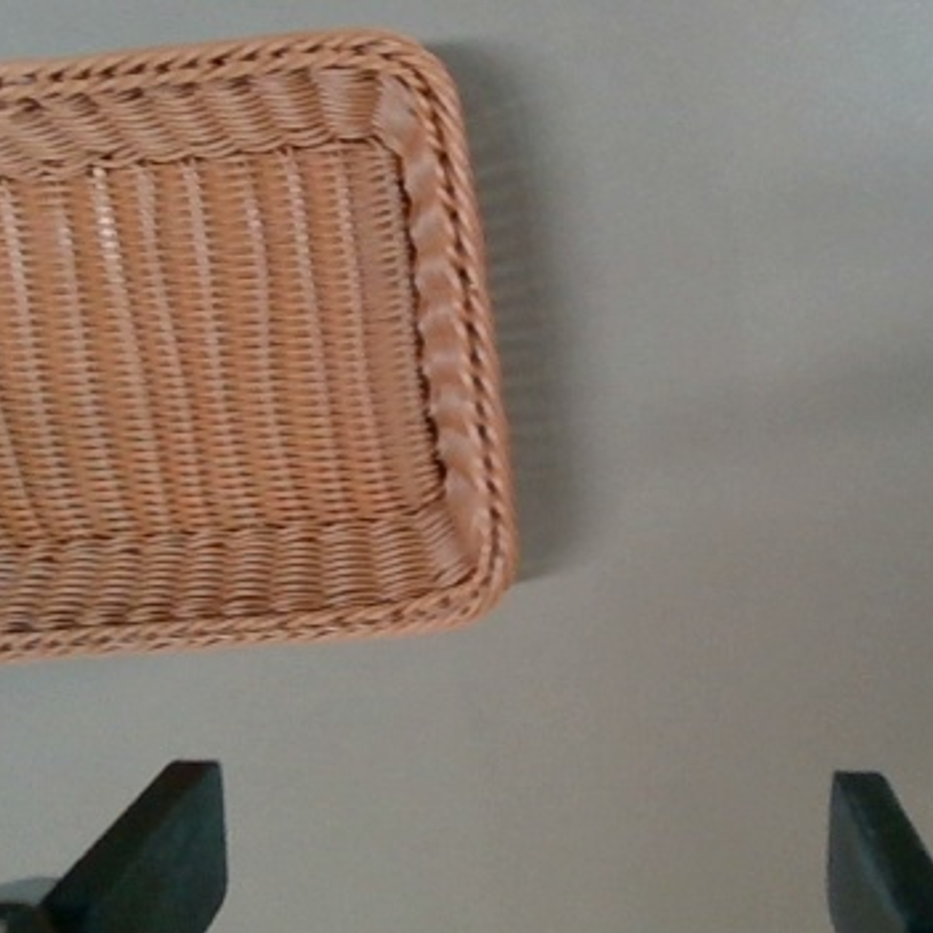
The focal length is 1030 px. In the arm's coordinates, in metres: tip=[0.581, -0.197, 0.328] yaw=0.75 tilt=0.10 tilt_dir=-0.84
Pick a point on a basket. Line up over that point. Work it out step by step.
Basket: at (115, 357)
Going straight down, the gripper lands at: (572, 436)
Offset right in the image ≈ -0.210 m
Offset up in the image ≈ 0.043 m
Image right, in the arm's axes = (cos(yaw), sin(yaw)) = (cos(0.75), sin(0.75)) = (0.732, 0.682)
Image up, in the arm's axes = (-sin(yaw), cos(yaw)) = (-0.682, 0.732)
Move = offset right × image right + offset up × image up = -0.210 × (0.732, 0.682) + 0.043 × (-0.682, 0.732) = (-0.183, -0.112) m
New position = tip + move = (0.581, -0.197) + (-0.183, -0.112) = (0.398, -0.309) m
Length of the move = √((-0.183)² + (-0.112)²) = 0.215 m
Lined up before the move (within 0.02 m)? 0.215 ≥ 0.02, so no
